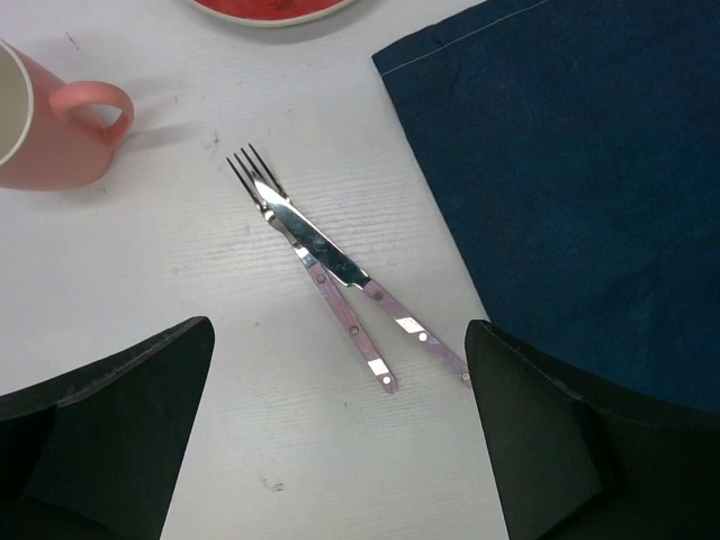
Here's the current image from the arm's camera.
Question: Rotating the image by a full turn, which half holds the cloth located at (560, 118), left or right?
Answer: Right.

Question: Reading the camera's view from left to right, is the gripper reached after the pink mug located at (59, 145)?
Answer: Yes.

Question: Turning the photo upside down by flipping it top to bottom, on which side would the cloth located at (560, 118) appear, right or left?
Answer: Right.

